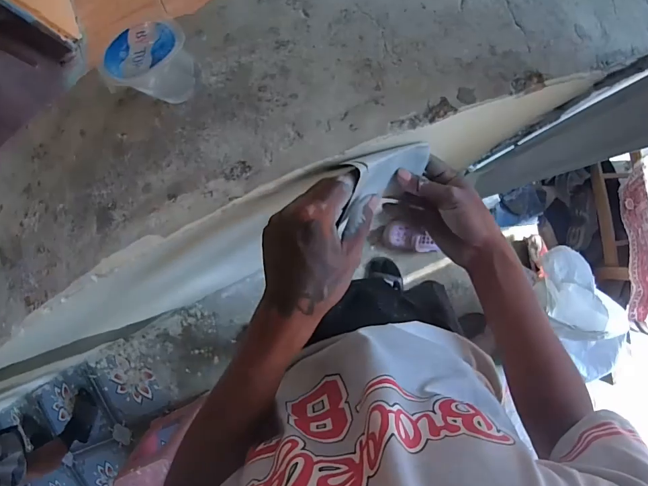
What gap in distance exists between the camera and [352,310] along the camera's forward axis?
0.46 m

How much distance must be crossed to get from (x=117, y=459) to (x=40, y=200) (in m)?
1.68

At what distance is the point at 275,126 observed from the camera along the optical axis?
36.6 cm

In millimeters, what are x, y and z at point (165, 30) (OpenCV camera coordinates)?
(-130, -184, 298)

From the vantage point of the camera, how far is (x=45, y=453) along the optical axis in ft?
5.03

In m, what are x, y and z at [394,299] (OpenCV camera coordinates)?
(0.081, 0.065, 0.471)

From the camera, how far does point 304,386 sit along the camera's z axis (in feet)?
1.29

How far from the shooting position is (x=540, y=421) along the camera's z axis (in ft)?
1.20

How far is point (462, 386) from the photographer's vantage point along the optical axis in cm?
36.1

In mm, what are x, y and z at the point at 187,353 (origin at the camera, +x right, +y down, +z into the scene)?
(-536, 417, 1510)

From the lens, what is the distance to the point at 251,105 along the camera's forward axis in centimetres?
36.6

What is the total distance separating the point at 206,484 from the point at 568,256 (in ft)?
3.50

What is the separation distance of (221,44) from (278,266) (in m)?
0.23

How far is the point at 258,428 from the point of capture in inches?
13.51

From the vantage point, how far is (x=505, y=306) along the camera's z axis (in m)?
0.40

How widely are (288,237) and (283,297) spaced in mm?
49

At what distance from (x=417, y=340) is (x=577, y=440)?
0.636 feet
